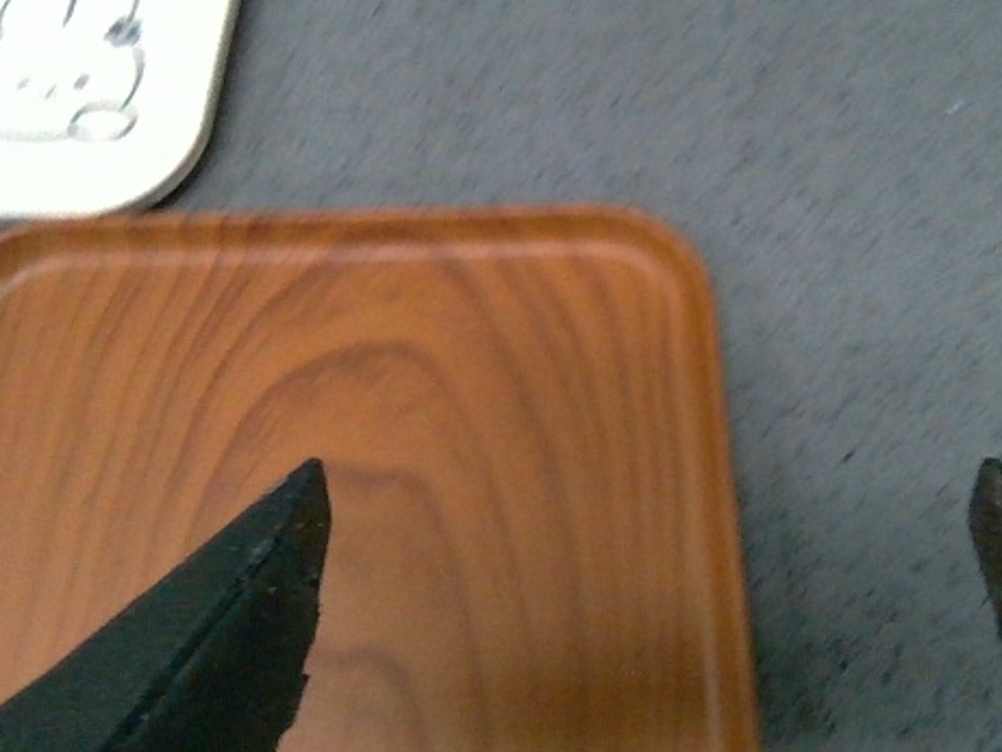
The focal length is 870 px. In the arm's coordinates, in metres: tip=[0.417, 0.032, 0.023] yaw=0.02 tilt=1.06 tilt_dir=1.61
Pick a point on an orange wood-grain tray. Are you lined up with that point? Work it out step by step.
Orange wood-grain tray: pixel (303, 387)
Spot straight below the gripper: (607, 642)
Offset right in the image ≈ -0.082 m
Offset up in the image ≈ 0.064 m
Image right, in the arm's axes = (cos(yaw), sin(yaw)) = (cos(0.02), sin(0.02)) = (1.000, 0.020)
Image up, in the arm's axes = (-sin(yaw), cos(yaw)) = (-0.020, 1.000)
Move = offset right × image right + offset up × image up = -0.082 × (1.000, 0.020) + 0.064 × (-0.020, 1.000) = (-0.083, 0.062) m
New position = tip + move = (0.417, 0.032) + (-0.083, 0.062) = (0.334, 0.094) m
Length of the move = √((-0.083)² + 0.062²) = 0.104 m
Lined up (within 0.02 m)? 0.104 ≥ 0.02, so no
